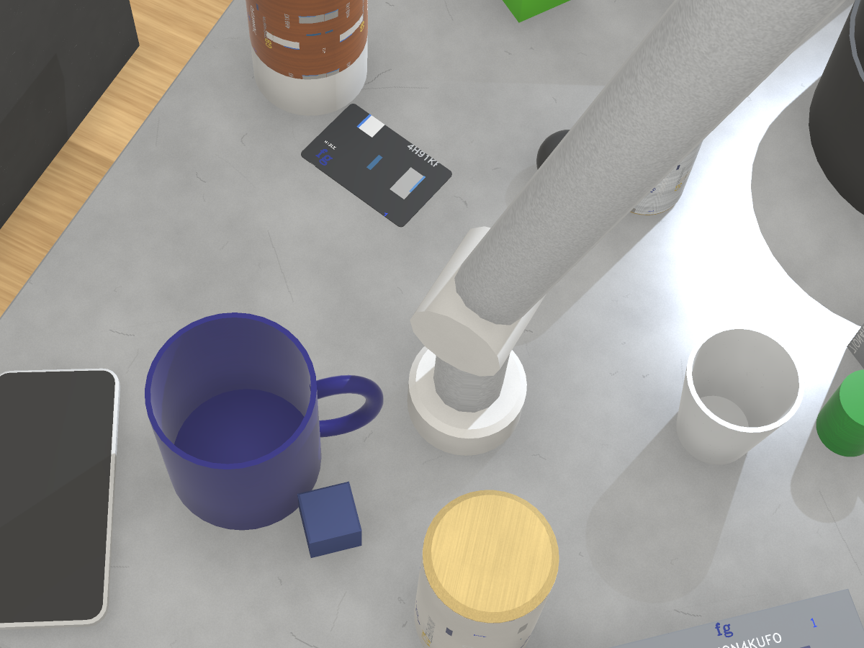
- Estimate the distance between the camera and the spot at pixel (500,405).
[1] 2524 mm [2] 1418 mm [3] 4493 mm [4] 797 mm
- 4
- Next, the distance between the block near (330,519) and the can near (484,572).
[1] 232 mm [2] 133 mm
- 2
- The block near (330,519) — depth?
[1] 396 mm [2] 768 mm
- 2
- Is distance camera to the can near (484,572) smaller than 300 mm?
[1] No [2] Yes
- 1
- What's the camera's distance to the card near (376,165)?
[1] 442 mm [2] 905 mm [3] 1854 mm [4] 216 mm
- 2
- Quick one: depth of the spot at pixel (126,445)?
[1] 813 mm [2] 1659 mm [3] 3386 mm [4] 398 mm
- 1
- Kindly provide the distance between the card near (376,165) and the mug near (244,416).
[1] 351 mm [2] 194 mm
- 2
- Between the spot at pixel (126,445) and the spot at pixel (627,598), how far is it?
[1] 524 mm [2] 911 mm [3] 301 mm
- 3
